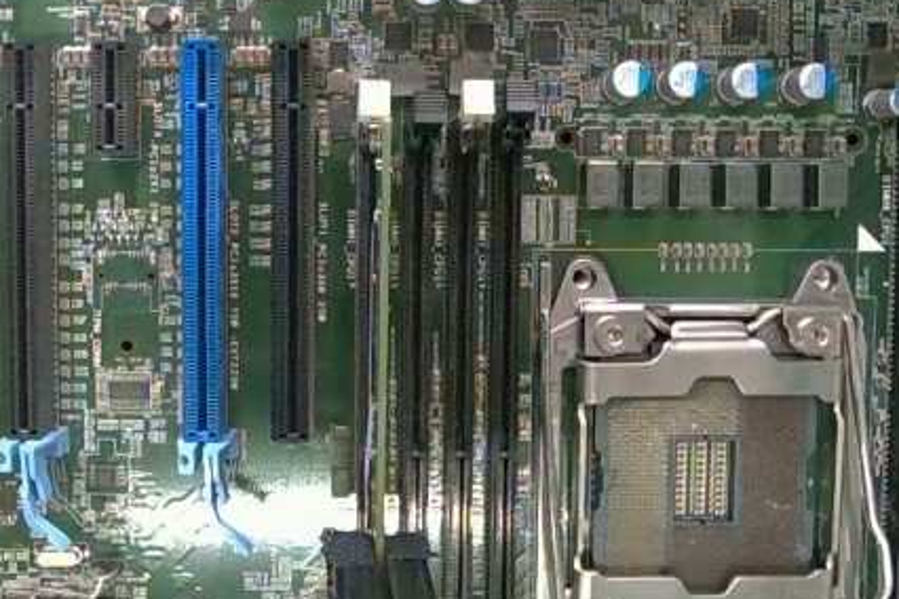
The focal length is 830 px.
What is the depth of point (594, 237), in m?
0.194
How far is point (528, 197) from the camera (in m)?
0.194
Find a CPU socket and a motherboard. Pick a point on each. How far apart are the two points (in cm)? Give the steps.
CPU socket: at (710, 524), depth ≈ 19.4 cm
Motherboard: at (298, 207), depth ≈ 19.3 cm
Difference across the image ≈ 12.2 cm
Depth difference = 19.4 - 19.3 = 0.1 cm
Distance = sqrt(difference across the image^2 + depth difference^2) = sqrt(12.2^2 + 0.1^2) = 12.2 cm
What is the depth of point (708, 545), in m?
0.194
